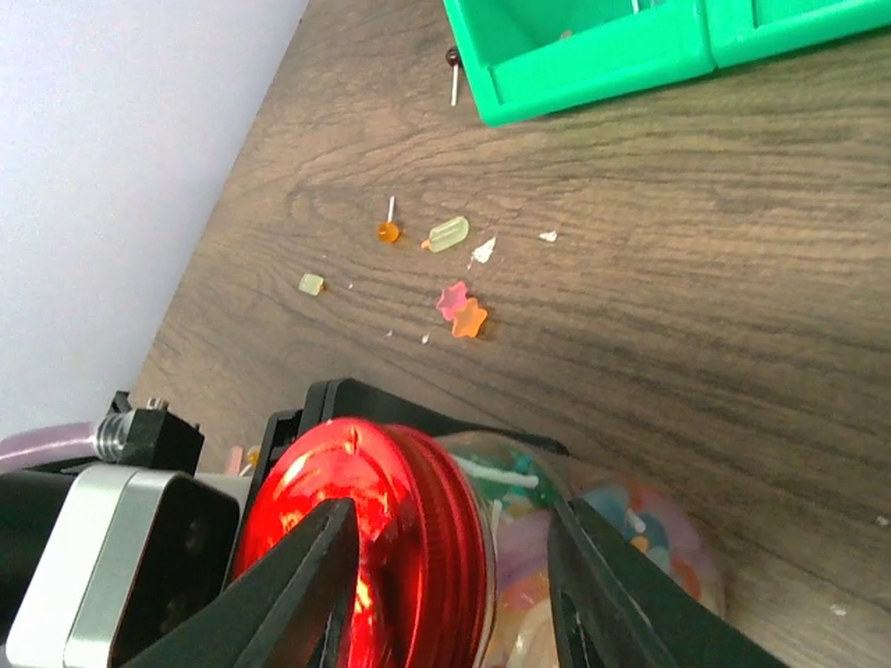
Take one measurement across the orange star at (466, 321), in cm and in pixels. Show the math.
Real span ≈ 2.1 cm
Opposite edges: (453, 334), (482, 308)
Span in the image = √((482 - 453)² + (334 - 308)²) = 39 px
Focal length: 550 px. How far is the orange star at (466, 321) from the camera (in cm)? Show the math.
Depth = focal length × real span / span in the image = 550 × 2.1 / 39 = 29.6 cm
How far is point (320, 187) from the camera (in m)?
0.477
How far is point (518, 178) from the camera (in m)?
0.302
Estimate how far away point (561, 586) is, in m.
0.092
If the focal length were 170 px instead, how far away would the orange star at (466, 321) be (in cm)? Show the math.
Depth = focal length × real span / span in the image = 170 × 2.1 / 39 = 9.2 cm
